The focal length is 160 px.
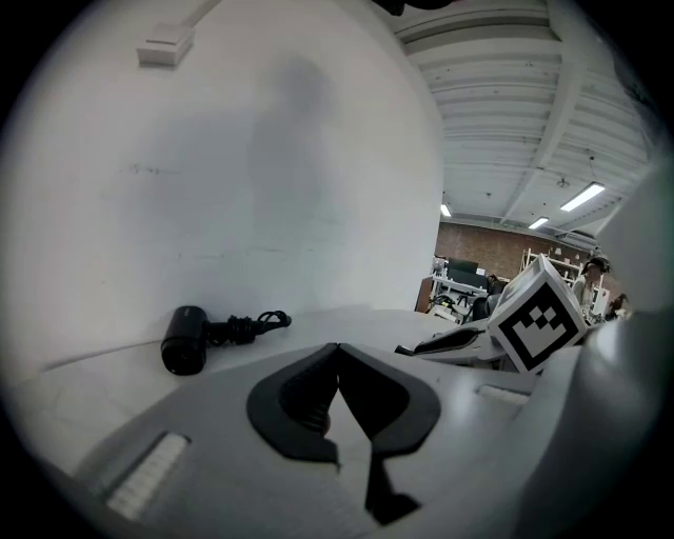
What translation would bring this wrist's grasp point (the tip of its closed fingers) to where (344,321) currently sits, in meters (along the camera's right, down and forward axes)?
(0.016, 0.096, 0.319)

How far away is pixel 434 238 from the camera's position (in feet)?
4.461

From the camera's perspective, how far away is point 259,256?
1.080ft

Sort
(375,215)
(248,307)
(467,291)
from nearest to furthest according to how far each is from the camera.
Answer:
(248,307), (375,215), (467,291)

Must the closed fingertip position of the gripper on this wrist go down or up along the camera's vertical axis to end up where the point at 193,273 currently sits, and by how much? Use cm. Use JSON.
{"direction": "up", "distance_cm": 4.4}

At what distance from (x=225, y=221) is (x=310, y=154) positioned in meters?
0.260

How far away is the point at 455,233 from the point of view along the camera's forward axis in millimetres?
4390

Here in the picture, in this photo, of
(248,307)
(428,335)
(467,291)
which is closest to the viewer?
(248,307)

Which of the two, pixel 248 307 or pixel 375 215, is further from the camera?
pixel 375 215

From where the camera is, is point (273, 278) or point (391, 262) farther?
point (391, 262)

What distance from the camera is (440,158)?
1.193 metres

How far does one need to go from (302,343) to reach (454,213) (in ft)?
19.097

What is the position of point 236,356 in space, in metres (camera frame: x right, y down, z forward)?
(-0.180, 0.159, 0.237)

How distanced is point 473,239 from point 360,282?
18.182 feet

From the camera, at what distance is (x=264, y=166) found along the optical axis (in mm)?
286

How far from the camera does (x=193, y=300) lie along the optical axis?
0.802 feet

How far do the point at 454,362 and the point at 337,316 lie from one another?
13.57 inches

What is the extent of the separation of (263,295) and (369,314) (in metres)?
0.319

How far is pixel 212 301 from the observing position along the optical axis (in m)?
0.272

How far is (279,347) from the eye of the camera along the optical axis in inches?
11.29

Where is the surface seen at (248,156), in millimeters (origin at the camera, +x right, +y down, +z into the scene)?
(-178, -226, 256)

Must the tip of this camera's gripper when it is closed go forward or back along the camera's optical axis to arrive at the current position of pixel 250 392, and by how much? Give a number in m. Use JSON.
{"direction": "back", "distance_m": 0.059}

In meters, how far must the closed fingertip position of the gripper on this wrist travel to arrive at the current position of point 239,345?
0.267

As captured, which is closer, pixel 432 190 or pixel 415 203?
pixel 415 203

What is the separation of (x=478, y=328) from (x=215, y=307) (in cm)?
45.0

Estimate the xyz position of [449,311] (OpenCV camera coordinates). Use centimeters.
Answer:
(117.3, 44.7, 141.9)

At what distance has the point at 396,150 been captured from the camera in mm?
607
